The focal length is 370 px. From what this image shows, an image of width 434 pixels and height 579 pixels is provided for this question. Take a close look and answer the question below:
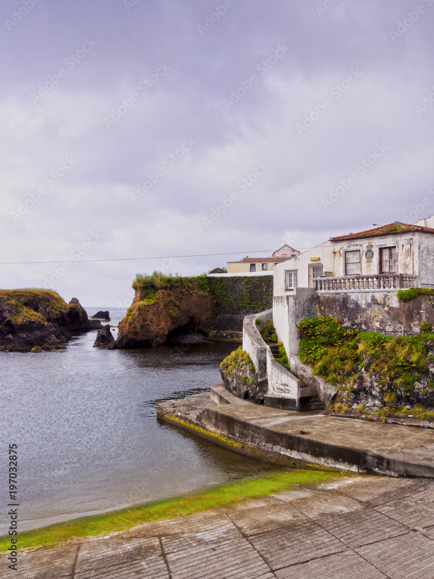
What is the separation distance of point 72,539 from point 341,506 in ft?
15.6

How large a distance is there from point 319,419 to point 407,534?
578 cm

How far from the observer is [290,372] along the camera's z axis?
14.1 m

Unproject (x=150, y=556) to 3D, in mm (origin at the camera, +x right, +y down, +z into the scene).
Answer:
(-989, 3944, 5504)

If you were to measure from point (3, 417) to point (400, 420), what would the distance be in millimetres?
16767

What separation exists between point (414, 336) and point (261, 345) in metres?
5.50

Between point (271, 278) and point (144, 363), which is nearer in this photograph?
point (144, 363)

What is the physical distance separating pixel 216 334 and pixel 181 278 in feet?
29.6

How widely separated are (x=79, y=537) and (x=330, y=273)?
16.7 meters

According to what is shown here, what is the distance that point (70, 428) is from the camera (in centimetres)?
1569

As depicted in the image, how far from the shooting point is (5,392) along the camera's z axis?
22516 mm

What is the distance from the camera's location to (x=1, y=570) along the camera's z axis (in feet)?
17.9

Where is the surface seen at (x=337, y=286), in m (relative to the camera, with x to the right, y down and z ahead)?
(4.67, -0.10, 14.45)

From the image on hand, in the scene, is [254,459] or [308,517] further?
[254,459]

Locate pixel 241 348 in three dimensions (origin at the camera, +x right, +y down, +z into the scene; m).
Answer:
(1.21, 2.90, 18.36)

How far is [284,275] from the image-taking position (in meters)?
23.6

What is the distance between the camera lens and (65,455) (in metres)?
12.8

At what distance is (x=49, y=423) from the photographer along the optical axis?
1648cm

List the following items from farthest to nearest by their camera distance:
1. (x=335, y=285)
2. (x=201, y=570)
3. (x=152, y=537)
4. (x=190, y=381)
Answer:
(x=190, y=381)
(x=335, y=285)
(x=152, y=537)
(x=201, y=570)

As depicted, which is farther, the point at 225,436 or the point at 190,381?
the point at 190,381

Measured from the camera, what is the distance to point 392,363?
38.3ft

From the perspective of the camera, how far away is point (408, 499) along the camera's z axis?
22.0ft

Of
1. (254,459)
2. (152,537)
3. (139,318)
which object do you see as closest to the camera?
(152,537)
